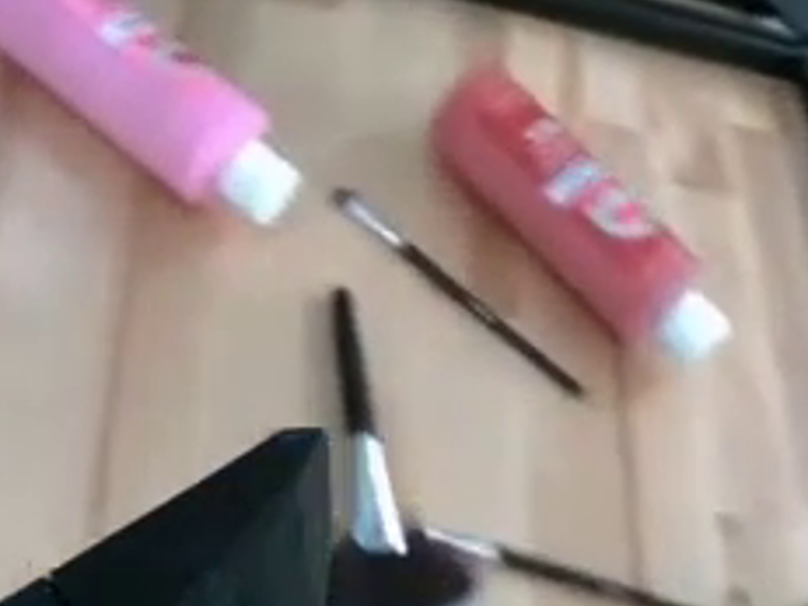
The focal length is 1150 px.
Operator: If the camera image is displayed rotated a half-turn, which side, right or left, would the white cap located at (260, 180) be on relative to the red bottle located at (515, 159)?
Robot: Right
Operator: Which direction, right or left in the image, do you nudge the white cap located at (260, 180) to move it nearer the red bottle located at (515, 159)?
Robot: Right
